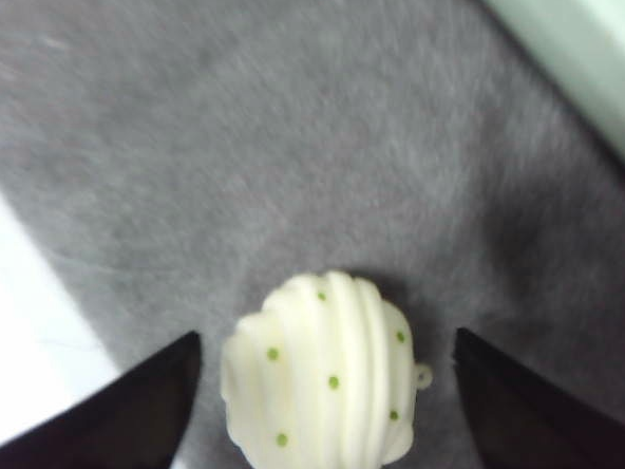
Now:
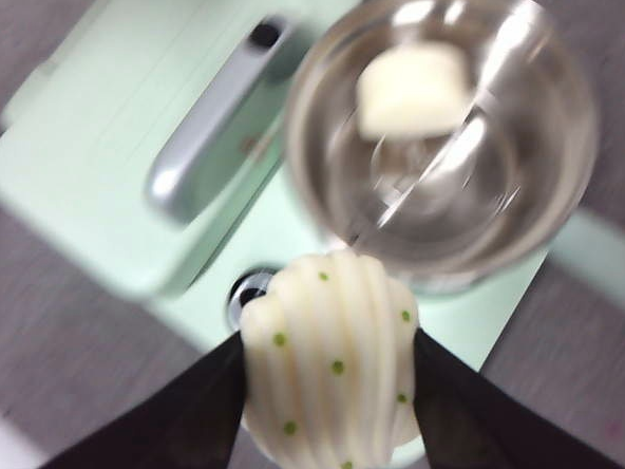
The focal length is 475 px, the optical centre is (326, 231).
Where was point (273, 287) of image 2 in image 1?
moved
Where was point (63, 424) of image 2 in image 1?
[28, 97]
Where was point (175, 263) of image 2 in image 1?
out of view
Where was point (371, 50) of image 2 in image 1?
out of view
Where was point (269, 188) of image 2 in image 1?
out of view
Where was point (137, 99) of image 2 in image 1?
out of view
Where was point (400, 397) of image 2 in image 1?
moved
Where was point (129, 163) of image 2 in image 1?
out of view
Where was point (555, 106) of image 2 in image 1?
out of view
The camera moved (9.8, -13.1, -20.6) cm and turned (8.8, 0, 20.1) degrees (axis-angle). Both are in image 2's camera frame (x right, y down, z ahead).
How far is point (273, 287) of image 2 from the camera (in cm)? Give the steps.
Same point in image 1: it moved, so can't triangulate
Estimated depth ≈ 12.6 cm
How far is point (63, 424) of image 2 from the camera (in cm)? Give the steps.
Same point in image 1: (28, 97)
Lens distortion: small
Without the rotation = (28, 97) rotated by (-8.8, 0, -20.1) degrees = (17, 279)
Disparity in y = 279 − 424 = -145 px
Pixels from centre = 279 − 231 = 48 px
Depth = (focal length × move down − pixels from centre × move ahead) ÷ disparity = (475 × (-13.1) − 48 × (-20.6)) ÷ (-145) = (-6222.5 − (-988.8)) ÷ (-145) = -5233.7 ÷ (-145) = 36.1 cm
